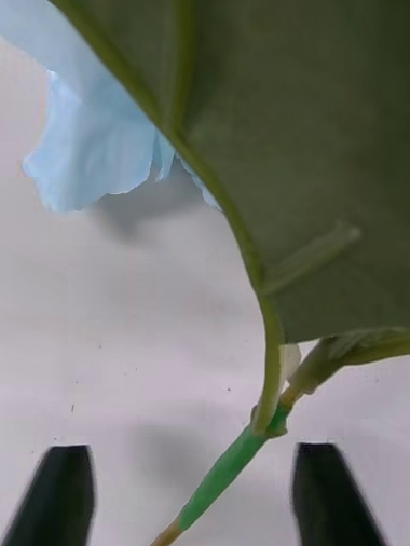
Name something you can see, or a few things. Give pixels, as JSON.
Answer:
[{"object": "big leaf", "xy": [296, 63]}]

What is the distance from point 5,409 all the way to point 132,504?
5.4cm

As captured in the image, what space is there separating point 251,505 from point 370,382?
5.8cm

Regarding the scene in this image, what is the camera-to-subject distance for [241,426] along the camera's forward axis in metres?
0.135

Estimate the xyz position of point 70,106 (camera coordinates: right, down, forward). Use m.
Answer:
(-0.034, -0.043, 0.104)

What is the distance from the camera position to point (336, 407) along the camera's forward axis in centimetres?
13.0

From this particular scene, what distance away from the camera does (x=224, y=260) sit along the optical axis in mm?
119

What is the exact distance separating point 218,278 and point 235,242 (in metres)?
0.012

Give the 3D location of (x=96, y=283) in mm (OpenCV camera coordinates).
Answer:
(-32, 3, 125)

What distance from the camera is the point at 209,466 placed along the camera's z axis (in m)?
0.141

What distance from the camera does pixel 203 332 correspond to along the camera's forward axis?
0.415 ft

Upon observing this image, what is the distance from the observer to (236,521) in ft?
0.482

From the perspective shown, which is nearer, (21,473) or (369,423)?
(369,423)

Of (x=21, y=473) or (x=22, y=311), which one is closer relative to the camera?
(x=22, y=311)

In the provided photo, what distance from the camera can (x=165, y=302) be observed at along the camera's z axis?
12.5 cm

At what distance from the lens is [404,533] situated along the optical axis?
0.141 meters

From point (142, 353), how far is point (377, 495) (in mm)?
85
